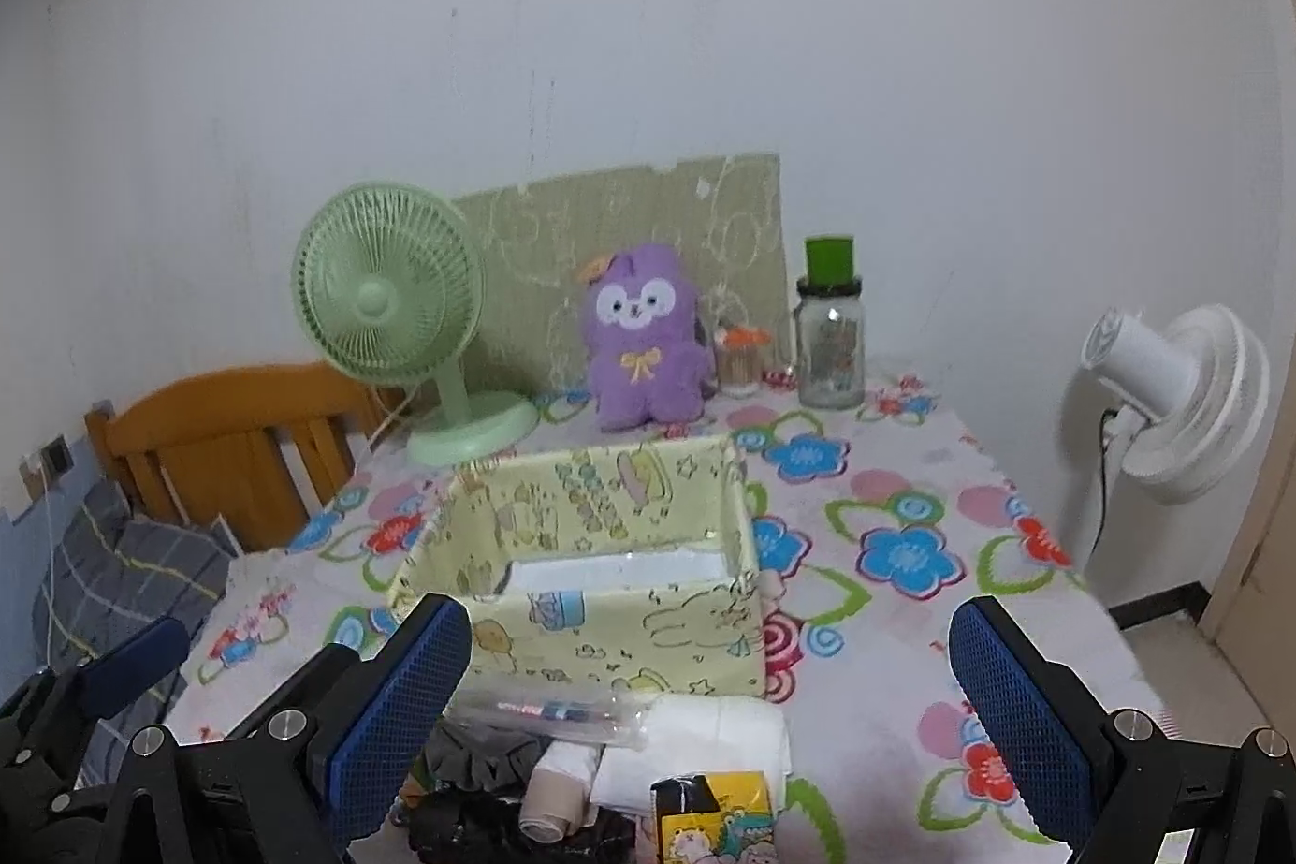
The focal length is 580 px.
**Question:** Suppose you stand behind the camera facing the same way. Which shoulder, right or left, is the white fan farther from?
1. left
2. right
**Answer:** 1. left

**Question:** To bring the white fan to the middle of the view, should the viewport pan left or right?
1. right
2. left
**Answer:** 1. right

